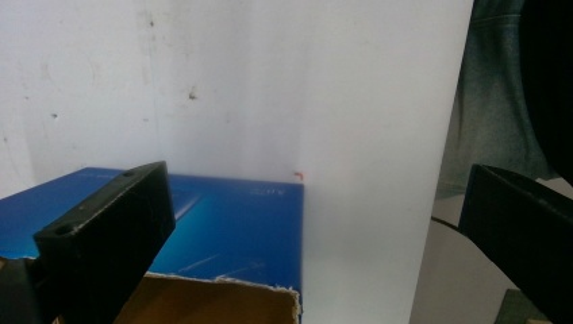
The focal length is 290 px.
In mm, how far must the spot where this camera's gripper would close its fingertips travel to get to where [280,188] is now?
189

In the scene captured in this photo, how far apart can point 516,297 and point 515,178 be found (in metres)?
1.33

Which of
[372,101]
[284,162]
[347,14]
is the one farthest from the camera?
[284,162]

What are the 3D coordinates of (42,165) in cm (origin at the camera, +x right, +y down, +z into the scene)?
(-27.8, 0.3, 33.1)

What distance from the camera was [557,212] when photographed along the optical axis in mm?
63

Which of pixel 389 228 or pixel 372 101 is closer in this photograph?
pixel 372 101

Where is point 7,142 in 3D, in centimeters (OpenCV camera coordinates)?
(-31.2, -2.2, 32.5)

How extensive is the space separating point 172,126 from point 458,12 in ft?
0.97

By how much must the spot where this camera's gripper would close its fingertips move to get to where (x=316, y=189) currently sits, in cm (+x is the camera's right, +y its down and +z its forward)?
(2.3, 2.2, 20.5)

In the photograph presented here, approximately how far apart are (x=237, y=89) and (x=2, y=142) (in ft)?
0.90

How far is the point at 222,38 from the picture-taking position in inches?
11.02

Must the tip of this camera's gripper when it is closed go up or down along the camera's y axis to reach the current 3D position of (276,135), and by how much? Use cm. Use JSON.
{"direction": "up", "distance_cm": 3.5}

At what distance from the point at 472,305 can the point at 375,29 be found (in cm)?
119.6

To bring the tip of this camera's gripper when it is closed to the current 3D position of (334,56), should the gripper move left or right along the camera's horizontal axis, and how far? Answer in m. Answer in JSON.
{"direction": "right", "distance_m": 0.036}

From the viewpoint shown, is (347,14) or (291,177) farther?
(291,177)

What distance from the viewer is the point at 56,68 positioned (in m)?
0.30

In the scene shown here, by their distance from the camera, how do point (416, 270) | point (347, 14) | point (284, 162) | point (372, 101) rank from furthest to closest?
1. point (416, 270)
2. point (284, 162)
3. point (372, 101)
4. point (347, 14)

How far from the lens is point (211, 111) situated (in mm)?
301

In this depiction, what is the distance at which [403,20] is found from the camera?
26.6 centimetres

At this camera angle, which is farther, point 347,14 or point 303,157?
point 303,157

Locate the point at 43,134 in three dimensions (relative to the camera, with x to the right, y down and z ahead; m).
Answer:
(-0.267, -0.031, 0.320)

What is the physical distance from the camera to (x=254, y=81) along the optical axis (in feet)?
0.95

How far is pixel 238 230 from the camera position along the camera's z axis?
0.710ft

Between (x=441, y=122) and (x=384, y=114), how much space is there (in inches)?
2.24

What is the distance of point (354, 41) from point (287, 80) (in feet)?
0.24

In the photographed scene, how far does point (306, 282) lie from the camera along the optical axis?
355mm

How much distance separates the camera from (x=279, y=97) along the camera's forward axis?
293mm
